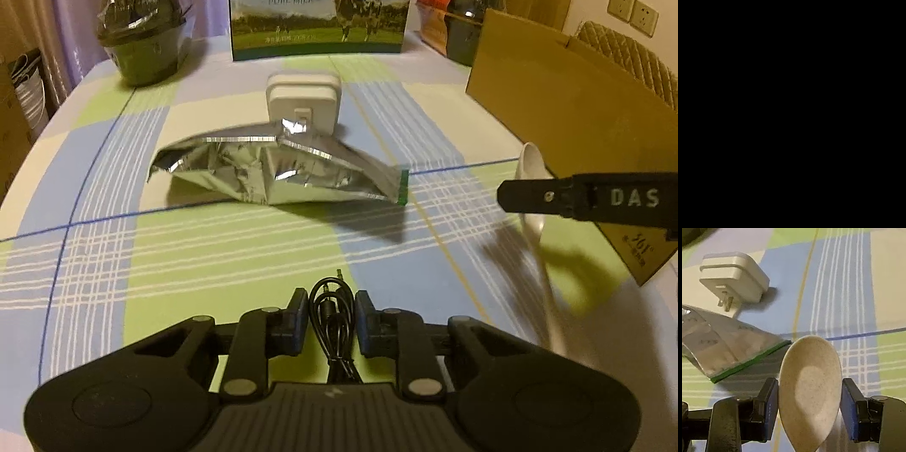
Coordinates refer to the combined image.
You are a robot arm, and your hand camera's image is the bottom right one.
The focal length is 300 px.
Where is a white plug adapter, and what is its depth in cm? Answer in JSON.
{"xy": [734, 276], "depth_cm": 28.1}
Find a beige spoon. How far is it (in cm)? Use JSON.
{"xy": [810, 389], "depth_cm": 13.9}
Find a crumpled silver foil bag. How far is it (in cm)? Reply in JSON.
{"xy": [706, 340], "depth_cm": 22.7}
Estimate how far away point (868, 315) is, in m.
0.269
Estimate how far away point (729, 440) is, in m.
0.071
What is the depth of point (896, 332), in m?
0.247
